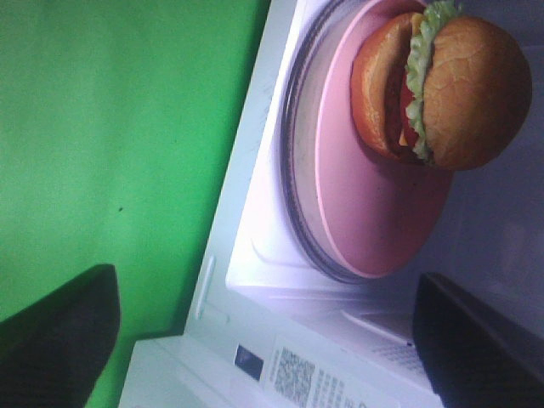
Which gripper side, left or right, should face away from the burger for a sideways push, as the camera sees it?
left
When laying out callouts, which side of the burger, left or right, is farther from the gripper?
right
